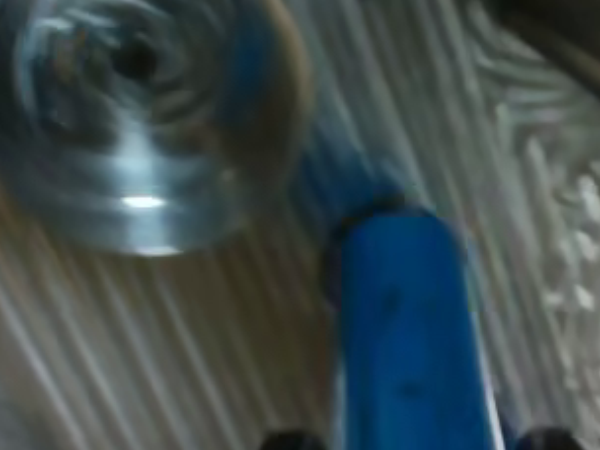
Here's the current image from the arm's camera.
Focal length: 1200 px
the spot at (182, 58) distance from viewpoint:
14.9 centimetres
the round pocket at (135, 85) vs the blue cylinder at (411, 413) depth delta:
4.6 centimetres
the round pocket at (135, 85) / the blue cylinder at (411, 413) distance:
6.5 centimetres
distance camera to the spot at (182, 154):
15.4 centimetres
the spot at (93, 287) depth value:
15.6 centimetres
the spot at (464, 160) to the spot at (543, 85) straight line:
1.4 centimetres
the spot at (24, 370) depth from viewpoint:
16.0 centimetres
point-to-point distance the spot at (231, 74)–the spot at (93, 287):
3.3 centimetres
